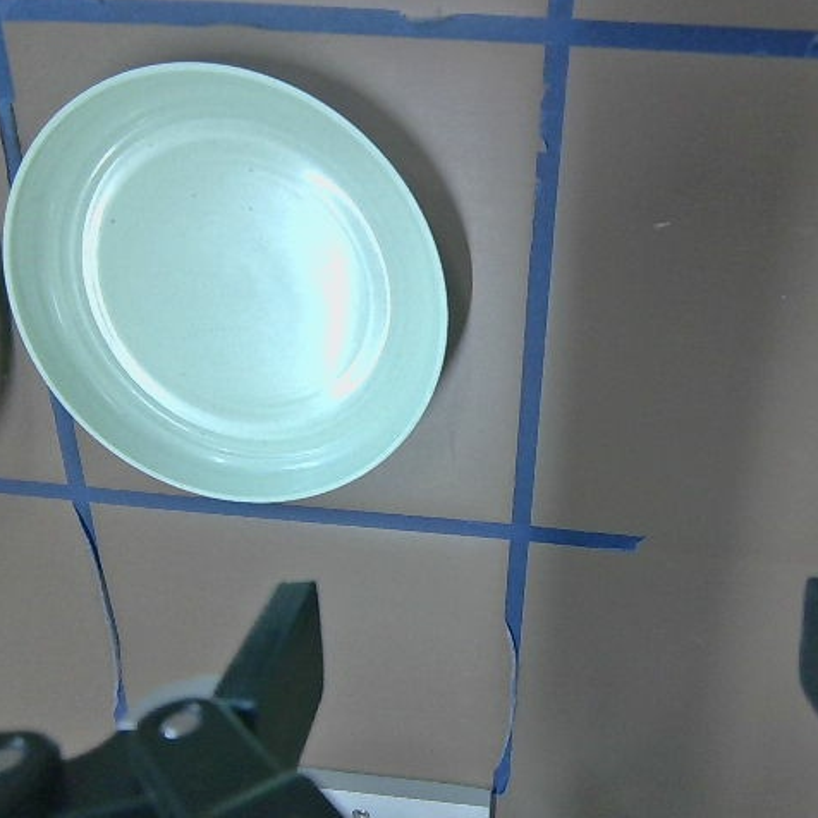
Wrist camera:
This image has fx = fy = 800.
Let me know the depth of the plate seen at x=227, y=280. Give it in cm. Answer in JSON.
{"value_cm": 36.8}
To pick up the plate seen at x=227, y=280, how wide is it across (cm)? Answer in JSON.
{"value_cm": 19.7}
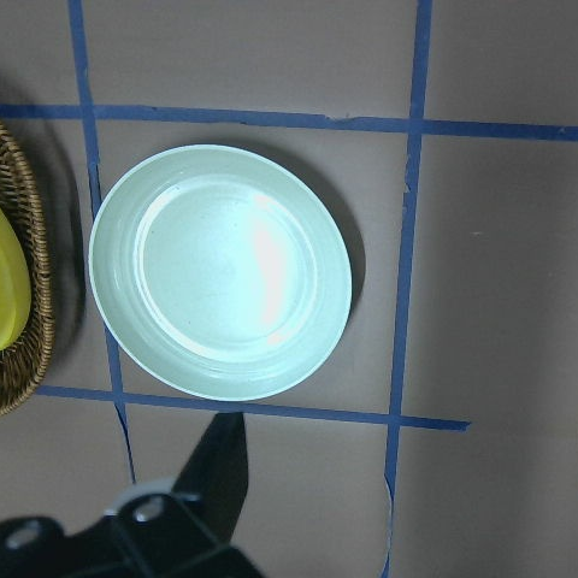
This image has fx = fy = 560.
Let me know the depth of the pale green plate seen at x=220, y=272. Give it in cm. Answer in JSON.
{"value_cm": 43.5}
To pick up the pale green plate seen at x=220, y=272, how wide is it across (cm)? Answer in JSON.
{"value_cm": 19.8}
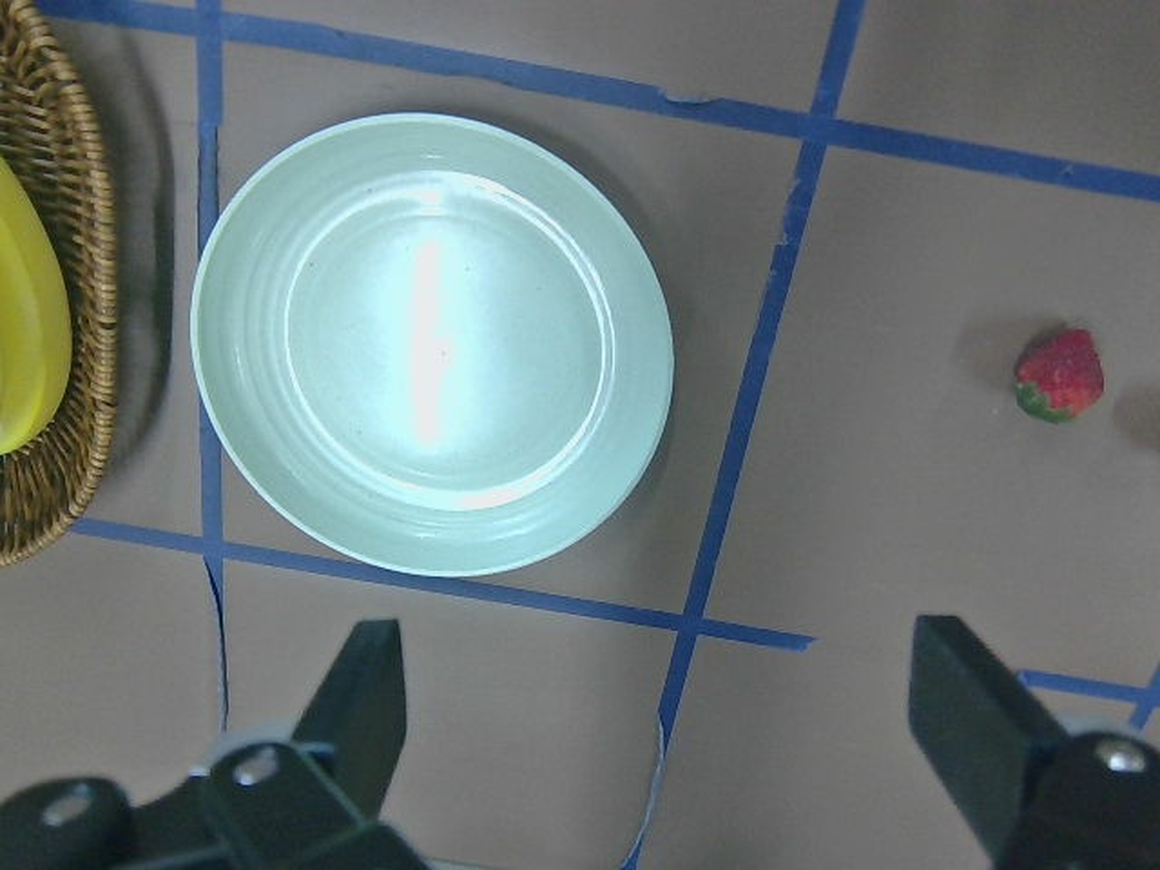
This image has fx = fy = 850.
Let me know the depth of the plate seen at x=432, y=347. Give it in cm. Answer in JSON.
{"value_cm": 36.6}
